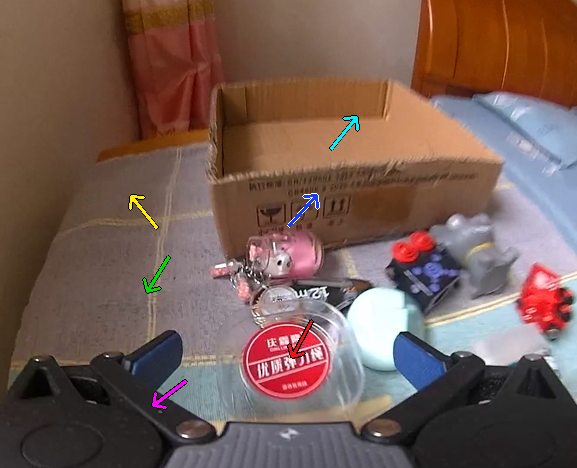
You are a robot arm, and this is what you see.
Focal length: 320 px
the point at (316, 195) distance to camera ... 0.228 meters
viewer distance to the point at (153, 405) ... 0.065 meters
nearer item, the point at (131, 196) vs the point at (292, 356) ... the point at (292, 356)
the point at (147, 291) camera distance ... 0.236 meters
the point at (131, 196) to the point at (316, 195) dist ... 0.218 meters
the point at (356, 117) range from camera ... 0.454 meters
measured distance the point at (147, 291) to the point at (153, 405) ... 0.189 meters
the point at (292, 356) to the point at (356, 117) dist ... 0.393 meters
